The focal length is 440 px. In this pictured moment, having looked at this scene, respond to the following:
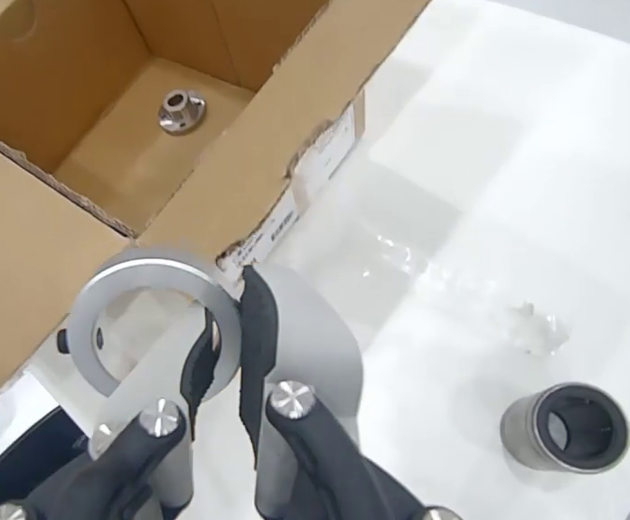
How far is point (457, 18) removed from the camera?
493 millimetres

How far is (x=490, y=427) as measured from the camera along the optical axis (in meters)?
0.326

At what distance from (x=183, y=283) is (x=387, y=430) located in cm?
26.3

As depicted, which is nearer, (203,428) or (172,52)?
(203,428)

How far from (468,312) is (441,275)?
37 millimetres

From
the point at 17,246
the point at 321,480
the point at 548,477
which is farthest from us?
the point at 548,477

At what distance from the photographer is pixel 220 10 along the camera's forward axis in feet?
1.325

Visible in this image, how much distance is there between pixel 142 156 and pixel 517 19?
0.413 metres

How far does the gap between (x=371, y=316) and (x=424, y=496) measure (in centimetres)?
14.2

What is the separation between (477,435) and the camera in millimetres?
325

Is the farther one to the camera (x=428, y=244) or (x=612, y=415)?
(x=428, y=244)

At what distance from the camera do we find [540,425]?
26.1 centimetres

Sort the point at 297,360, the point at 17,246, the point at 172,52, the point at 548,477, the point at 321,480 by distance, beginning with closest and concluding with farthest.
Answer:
the point at 321,480 → the point at 297,360 → the point at 17,246 → the point at 548,477 → the point at 172,52

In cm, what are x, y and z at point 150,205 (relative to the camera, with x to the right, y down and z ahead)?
(-17.8, -5.7, 44.7)

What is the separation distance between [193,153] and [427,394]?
33.4cm

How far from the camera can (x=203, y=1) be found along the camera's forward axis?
1.337ft

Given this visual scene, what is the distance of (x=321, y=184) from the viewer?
1.384ft

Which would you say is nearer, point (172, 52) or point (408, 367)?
point (408, 367)

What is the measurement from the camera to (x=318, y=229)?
0.416 meters

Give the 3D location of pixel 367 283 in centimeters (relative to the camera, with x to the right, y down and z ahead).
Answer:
(4.2, 2.2, 38.7)

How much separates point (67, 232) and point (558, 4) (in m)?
1.495

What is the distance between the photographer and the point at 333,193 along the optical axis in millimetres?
430

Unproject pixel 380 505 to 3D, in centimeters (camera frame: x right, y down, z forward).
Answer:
(1.1, 4.0, 6.9)
